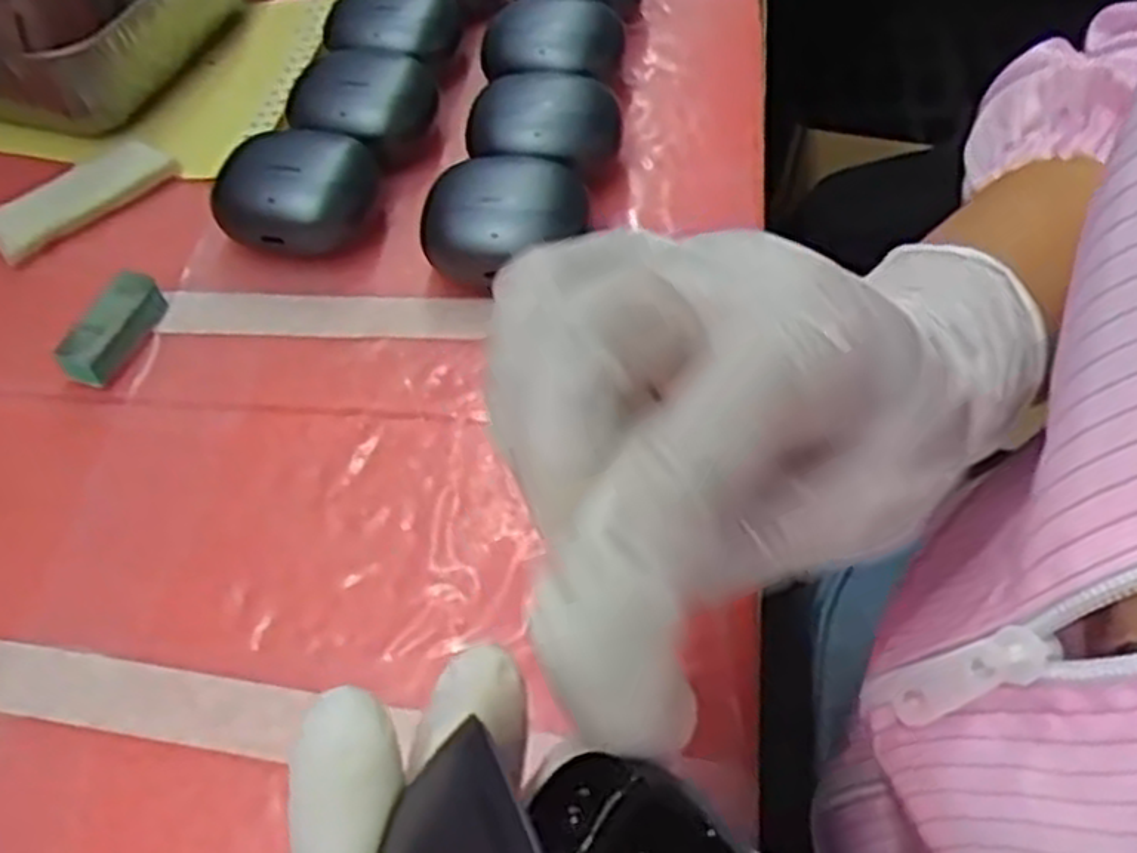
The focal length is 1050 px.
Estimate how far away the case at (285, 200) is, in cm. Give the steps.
Edges: (210, 192), (378, 192)
Real size ≈ 5.9 cm
Size in pixels = 378 - 210 = 168 px
Distance from the camera = focal length × real size / size in pixels = 1050 × 5.9 / 168 = 36.9 cm
